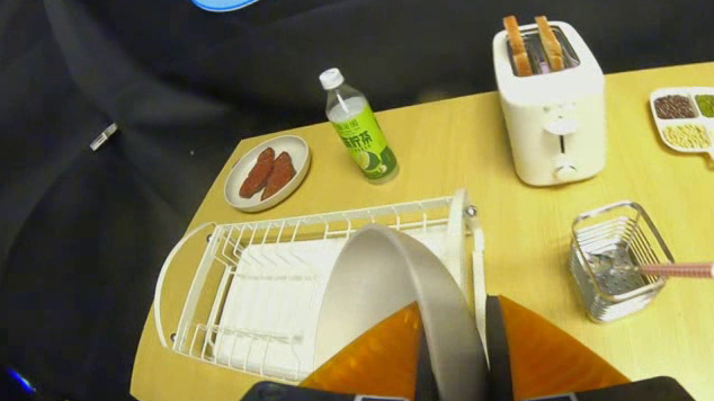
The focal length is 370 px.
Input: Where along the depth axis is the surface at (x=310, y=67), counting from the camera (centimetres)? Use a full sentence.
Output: The depth of the surface at (x=310, y=67) is 71.6 centimetres.
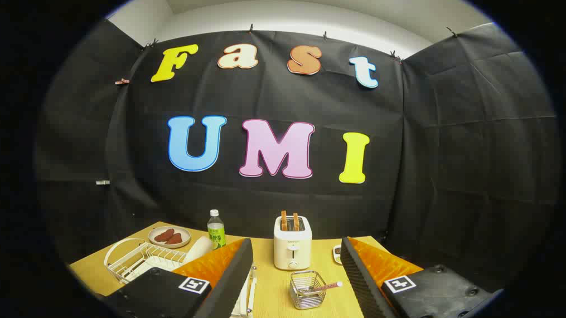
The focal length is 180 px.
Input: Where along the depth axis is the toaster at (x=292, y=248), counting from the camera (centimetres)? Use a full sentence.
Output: The depth of the toaster at (x=292, y=248) is 47.5 centimetres.
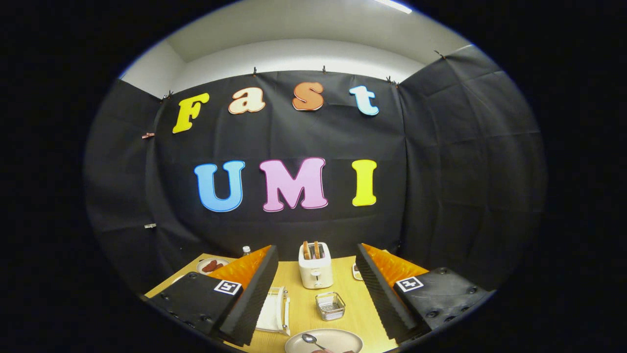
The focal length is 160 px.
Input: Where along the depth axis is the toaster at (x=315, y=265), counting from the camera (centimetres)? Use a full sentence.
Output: The depth of the toaster at (x=315, y=265) is 49.6 centimetres.
